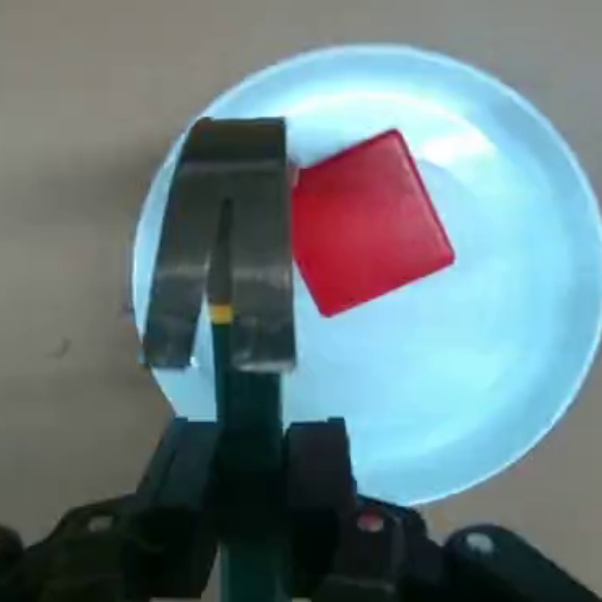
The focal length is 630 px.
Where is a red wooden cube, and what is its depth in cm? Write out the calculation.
Position in the image: (370, 244)
Opposite edges: (331, 156), (390, 291)
Size in pixels = √((390 - 331)² + (291 - 156)²) = 147 px
Real size ≈ 4.9 cm
Distance from the camera = focal length × real size / size in pixels = 630 × 4.9 / 147 = 21.0 cm
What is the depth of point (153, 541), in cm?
10.4
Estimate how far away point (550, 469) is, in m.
0.272
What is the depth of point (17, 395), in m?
0.282
